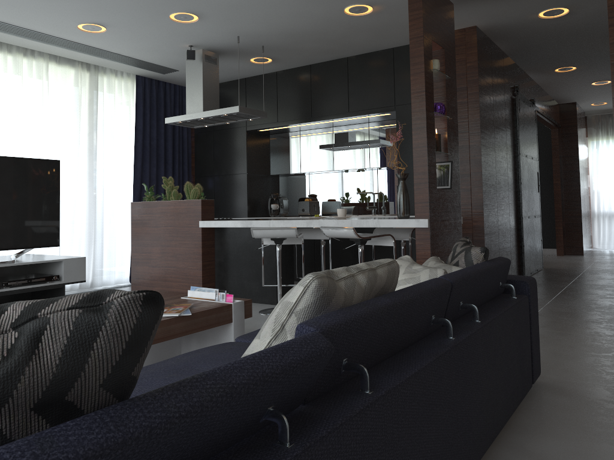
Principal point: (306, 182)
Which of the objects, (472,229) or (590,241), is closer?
(472,229)

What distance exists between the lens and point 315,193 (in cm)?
692

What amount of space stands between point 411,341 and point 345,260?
4.38m

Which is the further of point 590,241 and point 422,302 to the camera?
point 590,241

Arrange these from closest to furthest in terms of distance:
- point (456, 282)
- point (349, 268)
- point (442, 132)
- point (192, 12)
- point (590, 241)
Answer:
point (349, 268), point (456, 282), point (442, 132), point (192, 12), point (590, 241)

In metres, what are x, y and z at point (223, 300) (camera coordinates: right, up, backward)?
(-0.47, -0.66, -2.97)

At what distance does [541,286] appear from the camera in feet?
18.1

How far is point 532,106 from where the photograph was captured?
6.92m

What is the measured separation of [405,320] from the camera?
1441mm

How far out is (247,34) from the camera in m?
5.12

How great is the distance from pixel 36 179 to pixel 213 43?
2194mm

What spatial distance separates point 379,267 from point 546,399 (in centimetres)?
138

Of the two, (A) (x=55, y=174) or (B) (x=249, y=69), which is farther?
(B) (x=249, y=69)

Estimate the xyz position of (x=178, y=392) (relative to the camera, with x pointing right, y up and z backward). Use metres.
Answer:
(-0.17, -0.28, -0.72)

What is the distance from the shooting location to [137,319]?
660 millimetres

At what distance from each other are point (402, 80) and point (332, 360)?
4.76 metres

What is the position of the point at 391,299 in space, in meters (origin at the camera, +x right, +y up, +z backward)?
(0.22, -0.30, -1.38)

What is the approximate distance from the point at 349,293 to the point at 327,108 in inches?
193

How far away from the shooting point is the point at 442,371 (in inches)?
56.5

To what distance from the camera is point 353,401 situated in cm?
110

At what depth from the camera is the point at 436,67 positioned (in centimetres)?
398

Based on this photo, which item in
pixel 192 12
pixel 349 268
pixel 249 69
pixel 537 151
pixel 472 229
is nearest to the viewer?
pixel 349 268

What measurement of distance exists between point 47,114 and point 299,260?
10.4 feet
